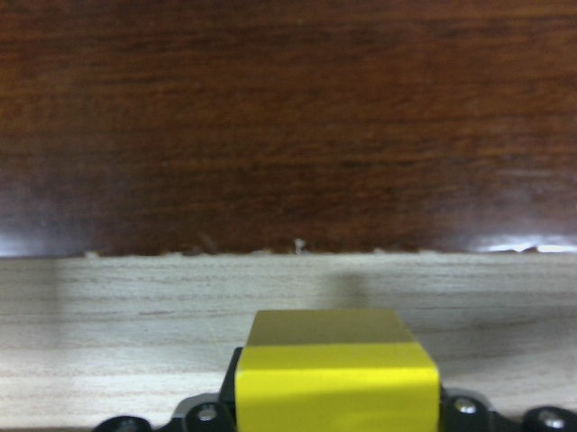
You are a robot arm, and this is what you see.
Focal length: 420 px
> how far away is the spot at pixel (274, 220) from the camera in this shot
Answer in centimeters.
9cm
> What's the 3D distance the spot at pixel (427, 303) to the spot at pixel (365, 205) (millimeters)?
99mm
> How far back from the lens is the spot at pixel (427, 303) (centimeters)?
17cm
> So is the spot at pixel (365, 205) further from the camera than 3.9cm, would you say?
Yes
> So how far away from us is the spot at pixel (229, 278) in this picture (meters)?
0.17m
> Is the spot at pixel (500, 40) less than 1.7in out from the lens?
No
